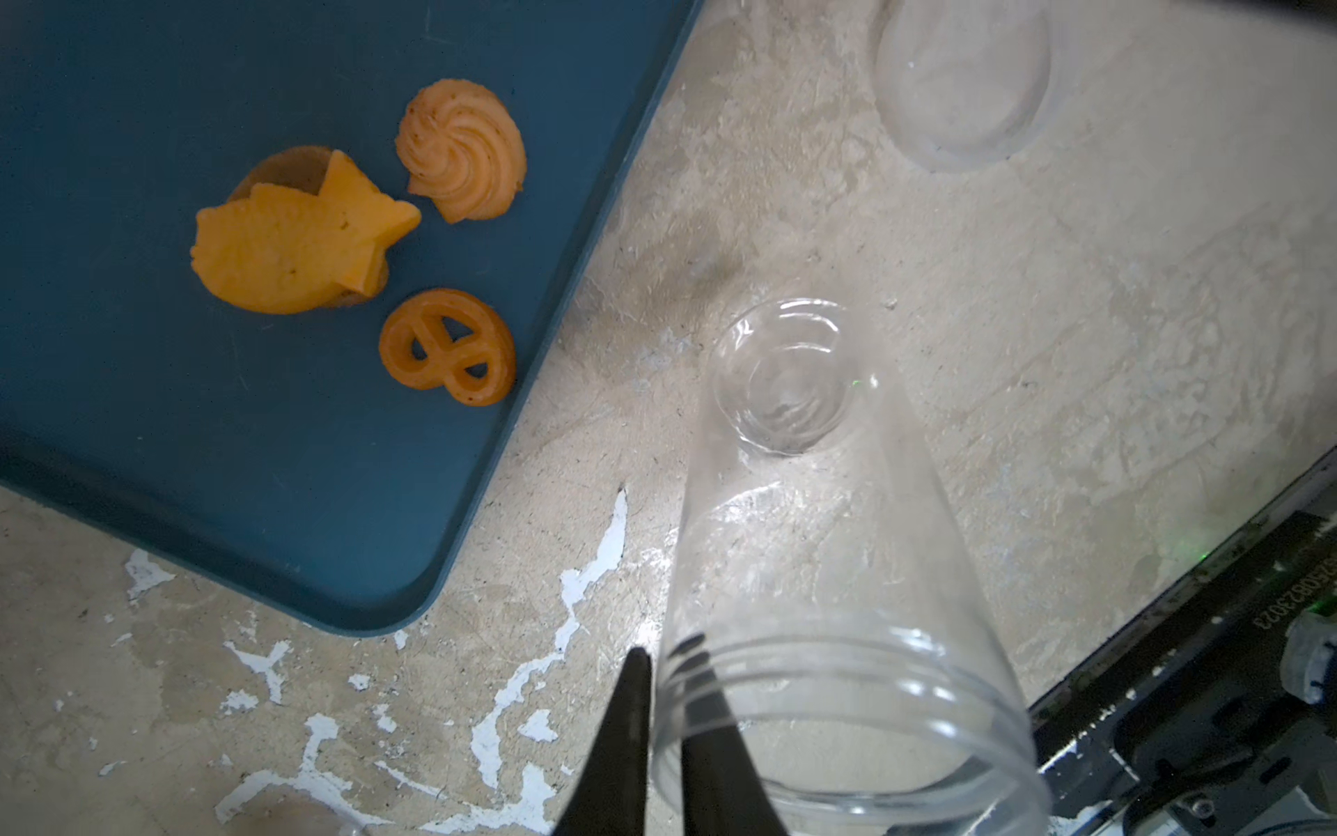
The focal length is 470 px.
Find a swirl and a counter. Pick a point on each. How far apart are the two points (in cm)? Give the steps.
Swirl: at (462, 152), depth ≈ 15.1 cm
Counter: at (1012, 361), depth ≈ 18.6 cm
Difference in the image plane ≈ 21.2 cm
Depth difference = 18.6 - 15.1 = 3.5 cm
Distance = sqrt(difference in the image plane^2 + depth difference^2) = sqrt(21.2^2 + 3.5^2) = 21.5 cm
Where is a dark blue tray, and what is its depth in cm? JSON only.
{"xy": [180, 435], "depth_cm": 17.6}
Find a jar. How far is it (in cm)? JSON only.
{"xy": [831, 563], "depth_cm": 19.7}
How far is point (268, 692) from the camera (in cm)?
19.7
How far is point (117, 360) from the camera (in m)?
0.171
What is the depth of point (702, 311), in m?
0.178
